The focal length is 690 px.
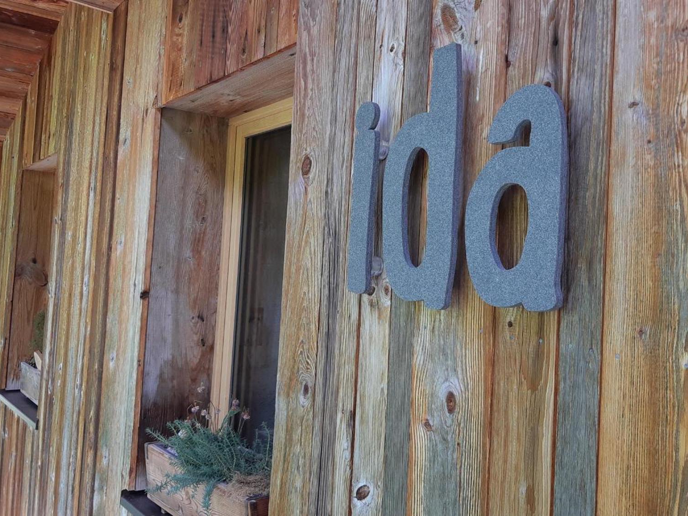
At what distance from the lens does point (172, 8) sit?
6.96 feet

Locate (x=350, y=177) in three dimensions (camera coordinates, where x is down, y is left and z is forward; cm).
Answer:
(-16, -1, 136)

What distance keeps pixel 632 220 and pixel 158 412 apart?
5.41 feet

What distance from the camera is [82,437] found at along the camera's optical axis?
8.17 feet

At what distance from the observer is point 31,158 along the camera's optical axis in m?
3.62

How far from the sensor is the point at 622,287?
87cm

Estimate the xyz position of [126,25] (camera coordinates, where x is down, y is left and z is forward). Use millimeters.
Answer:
(-833, 779, 2478)

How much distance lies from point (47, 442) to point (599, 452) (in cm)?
257

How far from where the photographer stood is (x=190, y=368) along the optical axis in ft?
7.15

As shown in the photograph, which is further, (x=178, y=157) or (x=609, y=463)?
(x=178, y=157)

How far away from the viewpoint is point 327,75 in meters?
1.46

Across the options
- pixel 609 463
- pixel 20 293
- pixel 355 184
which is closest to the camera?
pixel 609 463

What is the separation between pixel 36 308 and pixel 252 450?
7.91 feet

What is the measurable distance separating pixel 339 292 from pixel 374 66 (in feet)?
1.45

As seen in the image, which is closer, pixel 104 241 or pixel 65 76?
pixel 104 241

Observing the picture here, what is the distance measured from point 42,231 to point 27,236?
0.28 feet

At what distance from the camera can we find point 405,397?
1.18 meters

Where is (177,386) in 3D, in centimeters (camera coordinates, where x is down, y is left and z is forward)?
(40, 52, 215)

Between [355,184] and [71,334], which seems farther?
[71,334]

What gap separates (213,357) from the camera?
2.19 metres

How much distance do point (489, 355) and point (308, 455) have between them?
54 centimetres

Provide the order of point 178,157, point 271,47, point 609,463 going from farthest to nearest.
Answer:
point 178,157 → point 271,47 → point 609,463

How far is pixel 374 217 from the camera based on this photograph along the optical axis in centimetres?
126
